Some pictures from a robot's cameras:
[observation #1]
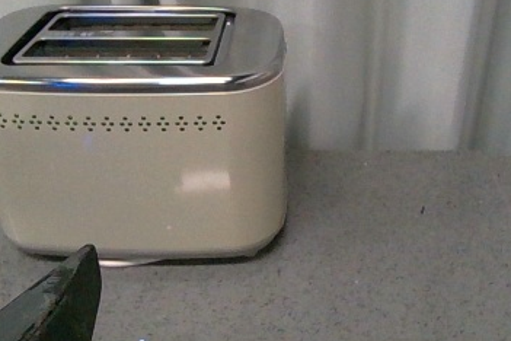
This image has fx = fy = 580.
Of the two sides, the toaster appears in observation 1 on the left.
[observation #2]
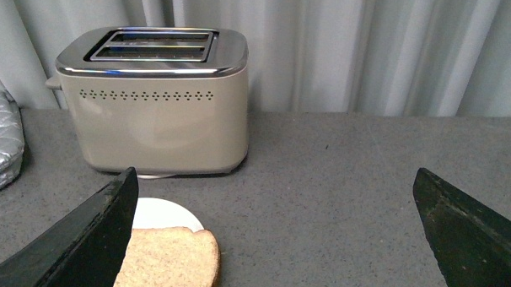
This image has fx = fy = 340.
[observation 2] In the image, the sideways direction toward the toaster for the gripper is left.
